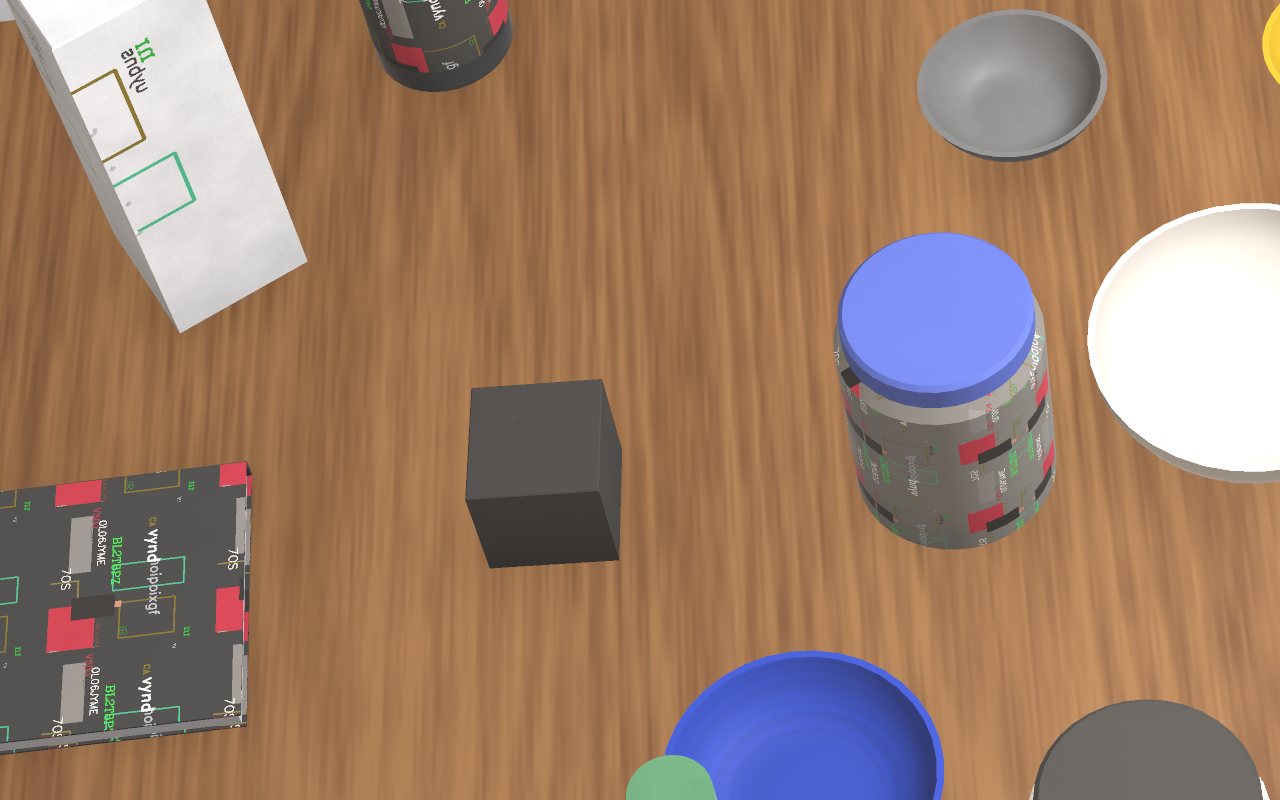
* **direct distance the bowl at pixel (1012, 84)–the spot at (156, 763):** 0.5 m
* **the block at pixel (544, 474) distance to camera:** 1.4 m
* **range to the bowl at pixel (1012, 84):** 1.6 m
* **distance from the block at pixel (544, 474) to the jar at pixel (946, 390):** 0.2 m
* **the spot at (773, 759) camera distance:** 1.4 m
